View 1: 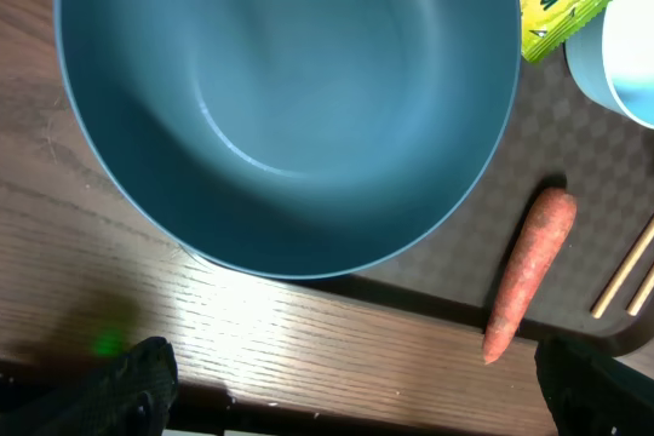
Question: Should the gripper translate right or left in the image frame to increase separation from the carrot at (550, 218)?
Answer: left

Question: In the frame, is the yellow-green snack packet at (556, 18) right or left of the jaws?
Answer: right

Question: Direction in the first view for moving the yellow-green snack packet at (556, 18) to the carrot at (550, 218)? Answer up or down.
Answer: down

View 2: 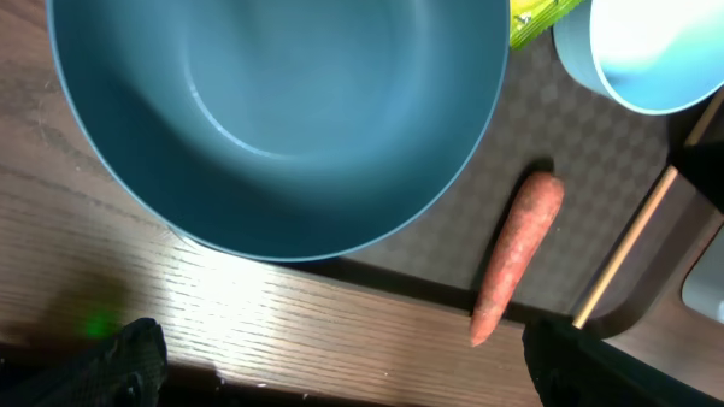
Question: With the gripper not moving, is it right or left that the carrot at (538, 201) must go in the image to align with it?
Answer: left

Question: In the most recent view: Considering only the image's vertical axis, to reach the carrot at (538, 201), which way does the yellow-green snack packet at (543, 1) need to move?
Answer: down

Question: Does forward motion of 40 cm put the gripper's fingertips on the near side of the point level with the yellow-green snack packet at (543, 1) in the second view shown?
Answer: no

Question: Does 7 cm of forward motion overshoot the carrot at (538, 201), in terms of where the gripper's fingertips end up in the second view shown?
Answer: no

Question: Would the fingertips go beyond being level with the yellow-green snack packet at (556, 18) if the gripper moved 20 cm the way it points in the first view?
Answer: yes

